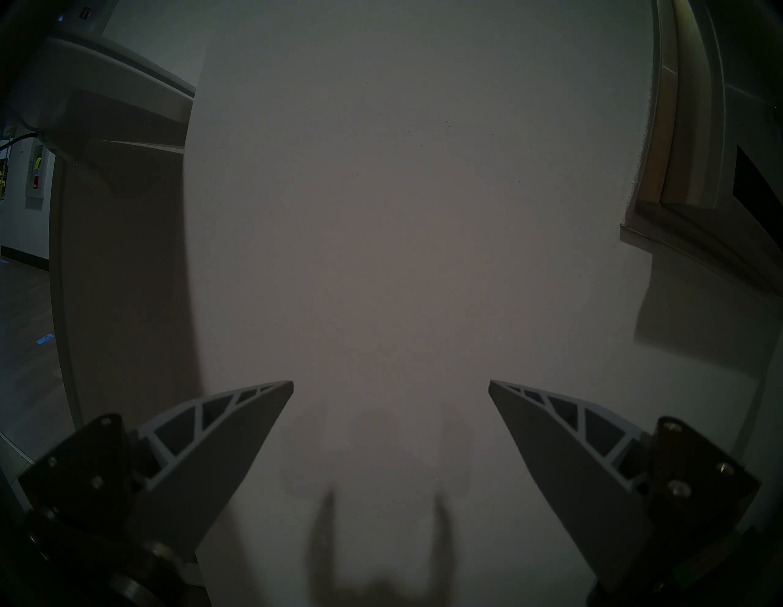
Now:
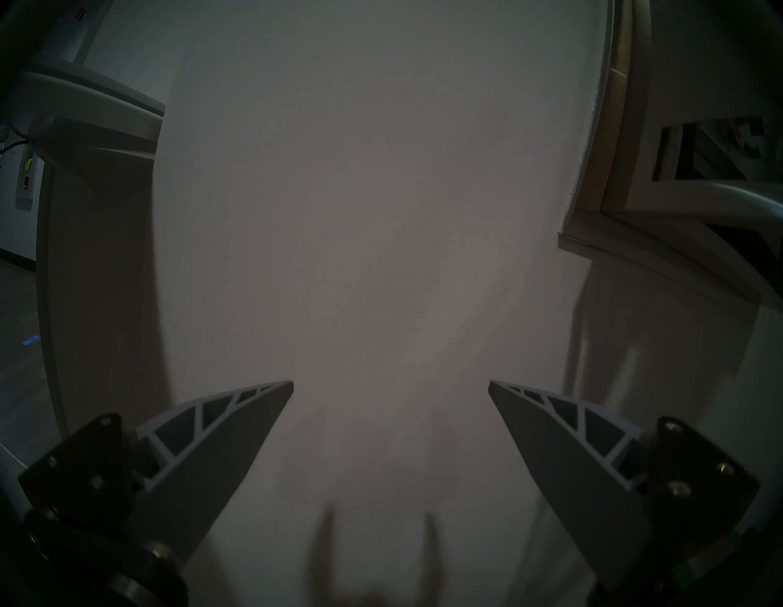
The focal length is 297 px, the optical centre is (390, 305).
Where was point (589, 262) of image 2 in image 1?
[648, 255]
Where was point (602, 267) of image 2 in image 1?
[659, 260]
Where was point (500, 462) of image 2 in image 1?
hidden
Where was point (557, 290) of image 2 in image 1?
[618, 285]
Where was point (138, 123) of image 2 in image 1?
[167, 102]
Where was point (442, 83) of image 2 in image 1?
[504, 63]
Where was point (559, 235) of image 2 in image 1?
[622, 227]
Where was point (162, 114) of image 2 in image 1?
[192, 95]
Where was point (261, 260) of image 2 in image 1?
[308, 255]
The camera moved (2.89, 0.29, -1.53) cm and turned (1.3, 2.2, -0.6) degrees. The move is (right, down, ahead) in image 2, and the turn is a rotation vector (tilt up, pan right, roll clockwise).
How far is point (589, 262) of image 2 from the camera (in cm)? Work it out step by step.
Match in image 1: (648, 255)
Lens distortion: too large to triangulate
Depth ≈ 21.4 cm
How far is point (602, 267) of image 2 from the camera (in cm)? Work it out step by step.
Match in image 1: (659, 260)
Lens distortion: too large to triangulate
Depth ≈ 21.6 cm
